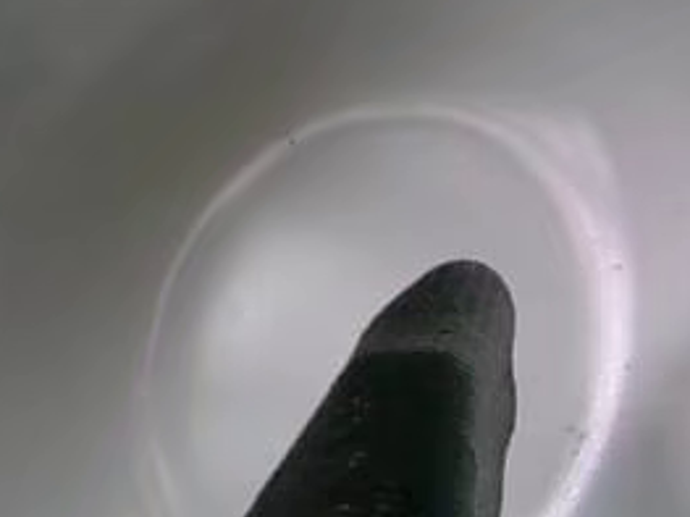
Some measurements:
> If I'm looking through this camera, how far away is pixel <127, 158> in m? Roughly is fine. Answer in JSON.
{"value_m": 0.16}
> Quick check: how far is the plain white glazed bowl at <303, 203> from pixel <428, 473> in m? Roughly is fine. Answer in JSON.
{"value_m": 0.09}
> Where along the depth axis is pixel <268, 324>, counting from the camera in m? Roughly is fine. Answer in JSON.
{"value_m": 0.15}
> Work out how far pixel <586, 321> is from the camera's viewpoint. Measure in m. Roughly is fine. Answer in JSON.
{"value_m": 0.13}
